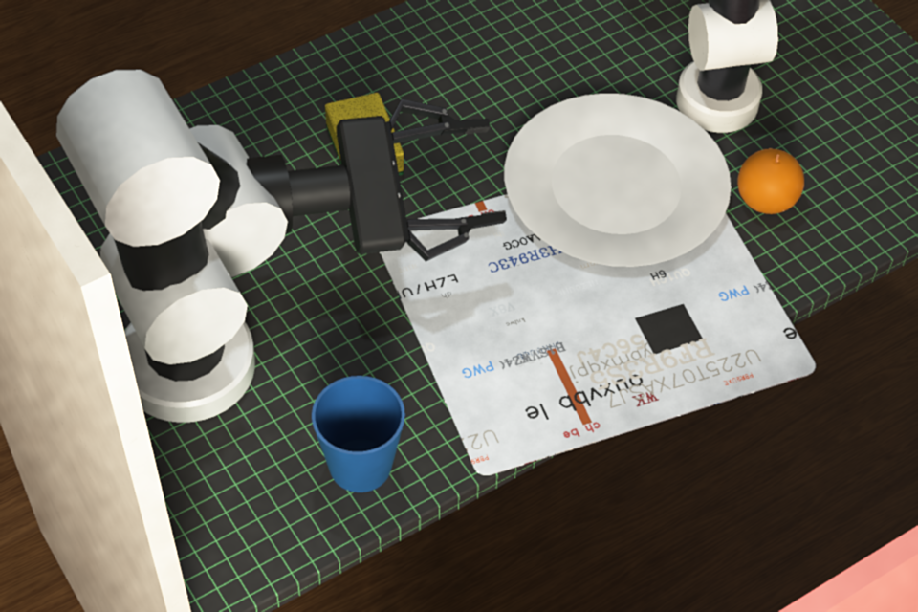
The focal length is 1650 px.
The estimated depth of the plate at (617, 180) from the camera is one hundred eighty-six centimetres.
When the cup at (358, 428) and the spot at (697, 500) are compared by camera distance, the farther is the spot at (697, 500).
In the comparison between the spot at (821, 475) and the spot at (579, 326), the closer to the camera is the spot at (579, 326).
From the look of it, the spot at (206, 392) is one hundred sixty-four centimetres from the camera.
The nearer to the camera, of the spot at (401, 106) and the spot at (377, 559), is the spot at (401, 106).
The depth of the spot at (576, 134) is one hundred eighty-nine centimetres.
